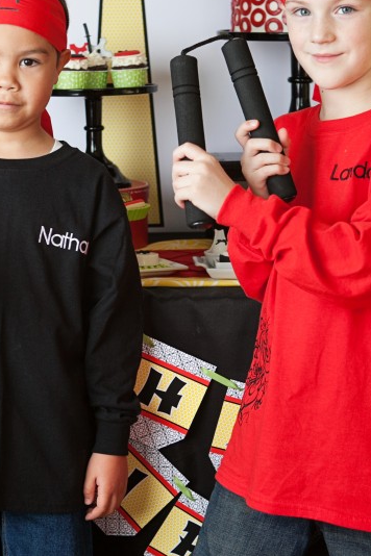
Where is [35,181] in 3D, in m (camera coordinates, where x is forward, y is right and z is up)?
(1.39, -0.21, 0.14)

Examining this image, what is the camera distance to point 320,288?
122 centimetres

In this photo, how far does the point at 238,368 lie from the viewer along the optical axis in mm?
1660

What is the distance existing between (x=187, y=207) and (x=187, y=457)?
557 mm

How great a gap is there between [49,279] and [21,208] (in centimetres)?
11

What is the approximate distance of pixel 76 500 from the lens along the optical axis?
56.3 inches

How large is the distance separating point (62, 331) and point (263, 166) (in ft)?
1.20

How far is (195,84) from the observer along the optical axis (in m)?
1.27

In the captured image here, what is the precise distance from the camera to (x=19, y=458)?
1.39m

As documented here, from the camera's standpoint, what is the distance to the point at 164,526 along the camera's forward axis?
1.70 meters

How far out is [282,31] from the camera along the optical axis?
202 cm

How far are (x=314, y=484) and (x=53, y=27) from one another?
0.72m

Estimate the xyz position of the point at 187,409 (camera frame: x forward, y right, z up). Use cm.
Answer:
(166, 0, -22)

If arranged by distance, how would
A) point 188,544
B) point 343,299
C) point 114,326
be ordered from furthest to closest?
1. point 188,544
2. point 114,326
3. point 343,299

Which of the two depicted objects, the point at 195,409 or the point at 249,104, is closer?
the point at 249,104

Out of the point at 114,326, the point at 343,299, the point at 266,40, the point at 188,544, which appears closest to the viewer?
the point at 343,299

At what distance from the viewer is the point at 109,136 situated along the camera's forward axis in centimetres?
233

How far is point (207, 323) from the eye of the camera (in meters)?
1.65

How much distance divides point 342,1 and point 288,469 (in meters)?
0.61

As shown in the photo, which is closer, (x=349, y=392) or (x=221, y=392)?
(x=349, y=392)

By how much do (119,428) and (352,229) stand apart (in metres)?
0.47

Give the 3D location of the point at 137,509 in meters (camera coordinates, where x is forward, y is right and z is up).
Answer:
(1.69, -0.08, -0.39)
